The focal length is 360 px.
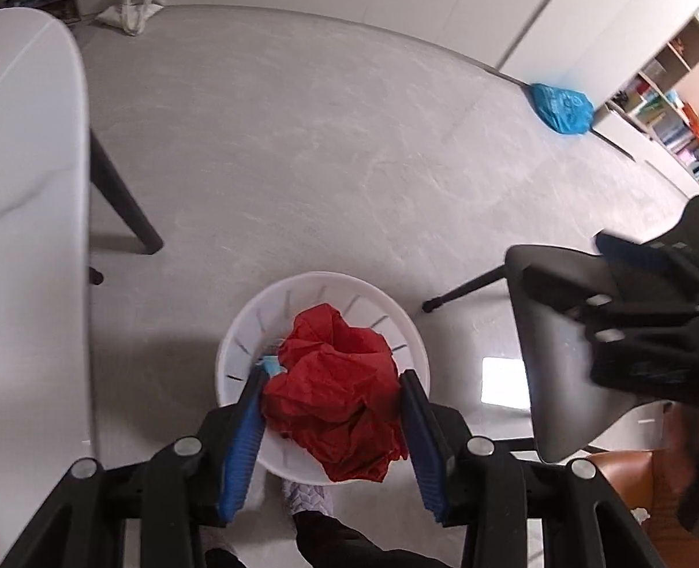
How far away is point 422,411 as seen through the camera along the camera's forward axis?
3.63 inches

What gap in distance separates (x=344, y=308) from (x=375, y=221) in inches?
25.83

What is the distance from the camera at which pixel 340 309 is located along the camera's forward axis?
20.01 inches

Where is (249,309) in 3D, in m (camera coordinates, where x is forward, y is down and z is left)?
(0.403, 0.030, 0.117)

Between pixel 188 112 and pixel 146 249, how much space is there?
22.29 inches

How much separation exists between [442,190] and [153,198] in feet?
3.220

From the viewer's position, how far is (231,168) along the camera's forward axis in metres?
1.048

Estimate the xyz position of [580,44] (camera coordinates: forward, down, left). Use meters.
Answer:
(1.281, -1.298, -1.264)

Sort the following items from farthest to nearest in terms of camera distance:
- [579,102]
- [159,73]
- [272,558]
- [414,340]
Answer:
[579,102] > [159,73] > [272,558] > [414,340]

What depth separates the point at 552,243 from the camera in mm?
1324

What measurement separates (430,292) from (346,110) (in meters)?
0.756

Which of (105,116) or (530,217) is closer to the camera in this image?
(105,116)

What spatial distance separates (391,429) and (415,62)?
71.58 inches

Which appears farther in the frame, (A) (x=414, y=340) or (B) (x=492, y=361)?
(B) (x=492, y=361)

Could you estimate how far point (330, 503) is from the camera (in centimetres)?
77.7

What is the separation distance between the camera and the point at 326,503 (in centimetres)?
76.8

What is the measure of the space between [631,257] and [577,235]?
151.6 cm

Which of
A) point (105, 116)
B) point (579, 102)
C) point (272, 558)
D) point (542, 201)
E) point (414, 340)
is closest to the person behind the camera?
point (414, 340)

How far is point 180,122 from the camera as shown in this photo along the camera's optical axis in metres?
1.063

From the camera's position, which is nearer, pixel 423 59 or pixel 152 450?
pixel 152 450

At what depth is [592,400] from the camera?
1.990ft

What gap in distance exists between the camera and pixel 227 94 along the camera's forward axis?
45.21 inches

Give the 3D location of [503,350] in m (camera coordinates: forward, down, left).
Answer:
(1.090, 0.216, -0.511)
